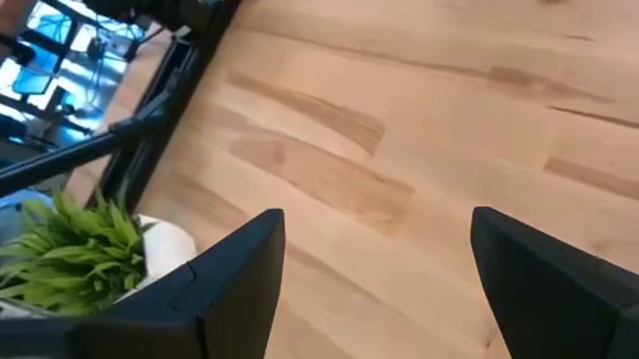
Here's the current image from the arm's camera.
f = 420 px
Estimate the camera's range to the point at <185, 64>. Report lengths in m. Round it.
0.52 m
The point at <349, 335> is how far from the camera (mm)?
320 mm
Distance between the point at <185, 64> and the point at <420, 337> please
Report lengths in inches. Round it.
16 in
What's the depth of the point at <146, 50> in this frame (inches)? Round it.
24 in
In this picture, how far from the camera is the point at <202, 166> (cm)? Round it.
48 cm
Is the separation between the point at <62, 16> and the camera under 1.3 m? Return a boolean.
False
